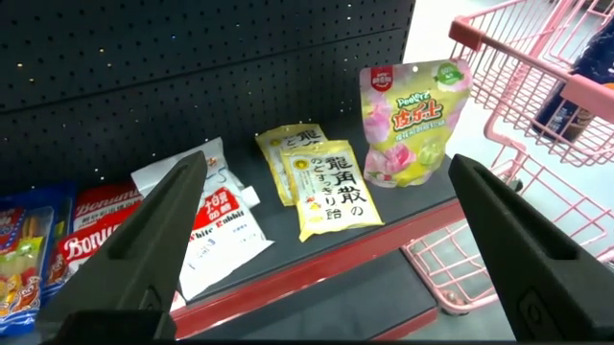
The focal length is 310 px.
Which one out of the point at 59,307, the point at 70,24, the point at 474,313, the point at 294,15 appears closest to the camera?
the point at 59,307

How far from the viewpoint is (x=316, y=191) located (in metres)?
0.51

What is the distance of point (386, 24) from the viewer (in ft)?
1.94

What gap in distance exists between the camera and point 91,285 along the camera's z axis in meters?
0.07

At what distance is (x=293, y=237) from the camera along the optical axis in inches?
18.92

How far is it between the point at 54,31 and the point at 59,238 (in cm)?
29.0

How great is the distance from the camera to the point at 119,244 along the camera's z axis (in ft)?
0.27

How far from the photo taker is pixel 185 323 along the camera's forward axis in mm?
417

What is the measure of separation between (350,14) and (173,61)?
312 millimetres

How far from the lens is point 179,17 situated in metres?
0.45

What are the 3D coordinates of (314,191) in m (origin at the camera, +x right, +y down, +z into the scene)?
(0.015, 0.020, 0.510)

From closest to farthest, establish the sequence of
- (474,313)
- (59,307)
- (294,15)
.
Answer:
(59,307) → (294,15) → (474,313)

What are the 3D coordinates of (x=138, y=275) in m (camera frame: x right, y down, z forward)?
(-0.040, 0.023, 0.075)

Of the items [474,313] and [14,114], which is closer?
[14,114]

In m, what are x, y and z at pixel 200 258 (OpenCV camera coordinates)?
(-0.144, 0.110, 0.436)

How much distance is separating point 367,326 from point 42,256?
2.224 feet

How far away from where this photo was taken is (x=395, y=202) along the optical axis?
525mm

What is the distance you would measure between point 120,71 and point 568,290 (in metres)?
0.55

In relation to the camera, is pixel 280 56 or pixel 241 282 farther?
pixel 280 56

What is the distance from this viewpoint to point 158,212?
0.308 feet

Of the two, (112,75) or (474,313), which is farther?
(474,313)

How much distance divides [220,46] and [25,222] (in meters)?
0.40

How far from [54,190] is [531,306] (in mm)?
644
